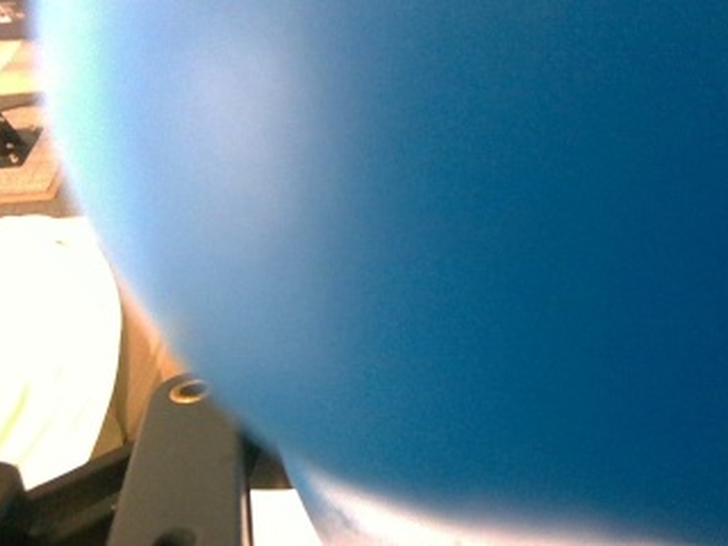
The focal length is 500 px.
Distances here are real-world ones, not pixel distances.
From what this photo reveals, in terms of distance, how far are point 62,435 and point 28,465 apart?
2.4 cm

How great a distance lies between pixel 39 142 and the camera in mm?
1628

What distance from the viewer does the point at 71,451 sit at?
13.51 inches

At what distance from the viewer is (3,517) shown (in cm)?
6.4

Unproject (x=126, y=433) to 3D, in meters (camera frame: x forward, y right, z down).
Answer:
(0.409, -0.189, 0.128)

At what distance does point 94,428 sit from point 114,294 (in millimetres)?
103

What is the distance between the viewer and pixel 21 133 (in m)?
1.664

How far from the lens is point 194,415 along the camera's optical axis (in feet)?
0.266

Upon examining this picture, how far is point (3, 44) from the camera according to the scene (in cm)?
206.8

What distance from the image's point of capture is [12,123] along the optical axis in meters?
1.703

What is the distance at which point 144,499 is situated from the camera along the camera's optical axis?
0.210ft

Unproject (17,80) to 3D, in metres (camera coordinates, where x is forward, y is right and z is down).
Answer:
(1.895, -1.258, -0.701)

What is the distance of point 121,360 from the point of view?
405 millimetres

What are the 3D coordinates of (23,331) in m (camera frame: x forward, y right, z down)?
(0.346, -0.226, 0.039)
